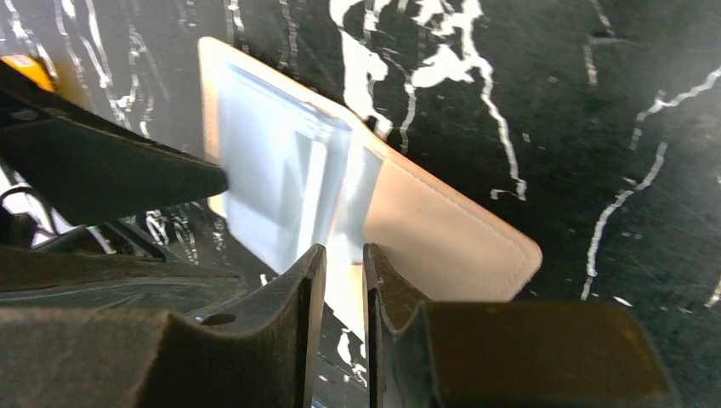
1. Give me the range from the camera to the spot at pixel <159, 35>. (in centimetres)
18.6 centimetres
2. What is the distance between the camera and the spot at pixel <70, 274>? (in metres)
0.102 metres
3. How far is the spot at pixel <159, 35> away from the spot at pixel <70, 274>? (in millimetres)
138 millimetres
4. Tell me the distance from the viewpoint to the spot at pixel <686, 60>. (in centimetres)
8.0 centimetres
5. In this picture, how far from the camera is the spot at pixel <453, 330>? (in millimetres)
34 millimetres
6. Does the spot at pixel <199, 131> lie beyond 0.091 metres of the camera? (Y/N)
Y
